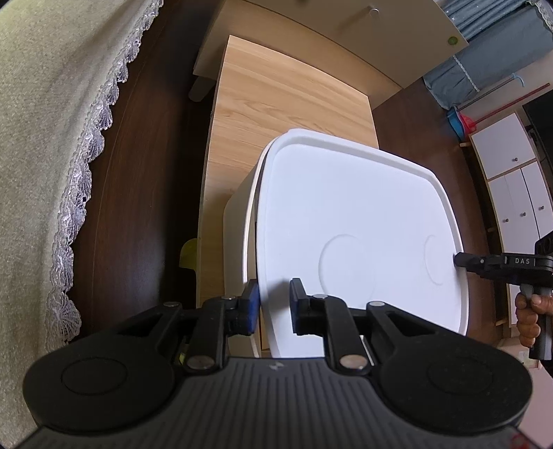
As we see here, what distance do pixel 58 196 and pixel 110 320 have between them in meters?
0.239

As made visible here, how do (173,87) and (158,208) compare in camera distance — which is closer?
(158,208)

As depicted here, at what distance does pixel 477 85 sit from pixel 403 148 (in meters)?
1.315

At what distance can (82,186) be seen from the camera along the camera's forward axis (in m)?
0.236

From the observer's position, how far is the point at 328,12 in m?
0.304

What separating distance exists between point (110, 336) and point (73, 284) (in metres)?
0.385

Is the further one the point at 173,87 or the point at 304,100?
the point at 173,87

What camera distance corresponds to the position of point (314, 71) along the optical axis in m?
0.422

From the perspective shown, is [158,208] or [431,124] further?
[431,124]

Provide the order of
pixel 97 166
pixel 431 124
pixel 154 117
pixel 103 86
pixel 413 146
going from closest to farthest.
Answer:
pixel 103 86 < pixel 97 166 < pixel 154 117 < pixel 413 146 < pixel 431 124

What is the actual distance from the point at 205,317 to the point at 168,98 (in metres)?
0.560

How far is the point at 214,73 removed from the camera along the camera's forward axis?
0.427 metres

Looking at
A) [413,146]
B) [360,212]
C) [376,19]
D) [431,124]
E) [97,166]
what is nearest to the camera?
[360,212]

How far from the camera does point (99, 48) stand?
18.8 centimetres

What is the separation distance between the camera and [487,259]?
0.813 ft

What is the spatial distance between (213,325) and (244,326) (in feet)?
0.071

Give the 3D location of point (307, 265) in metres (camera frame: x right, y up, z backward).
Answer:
(0.021, -0.028, -0.174)

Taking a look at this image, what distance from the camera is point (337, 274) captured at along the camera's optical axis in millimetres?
186

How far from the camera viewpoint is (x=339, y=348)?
65mm

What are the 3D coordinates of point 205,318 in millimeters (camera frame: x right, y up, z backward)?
(-24, -32, -82)

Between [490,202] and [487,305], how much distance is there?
2.338 feet

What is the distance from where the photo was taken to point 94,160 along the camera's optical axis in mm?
384

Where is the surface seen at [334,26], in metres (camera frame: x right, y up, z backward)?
(0.095, 0.326, -0.329)
